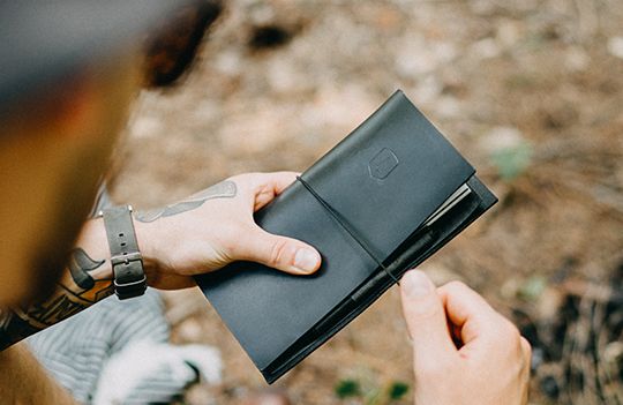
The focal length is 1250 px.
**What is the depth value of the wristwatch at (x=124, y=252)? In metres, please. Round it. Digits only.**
0.91

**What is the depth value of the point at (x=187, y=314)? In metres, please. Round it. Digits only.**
1.24

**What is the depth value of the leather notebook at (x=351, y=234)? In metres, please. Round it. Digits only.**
0.86

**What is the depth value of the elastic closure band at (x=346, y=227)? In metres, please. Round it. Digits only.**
0.86

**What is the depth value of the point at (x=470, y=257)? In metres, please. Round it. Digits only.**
1.25

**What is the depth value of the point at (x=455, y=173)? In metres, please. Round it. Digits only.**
0.84

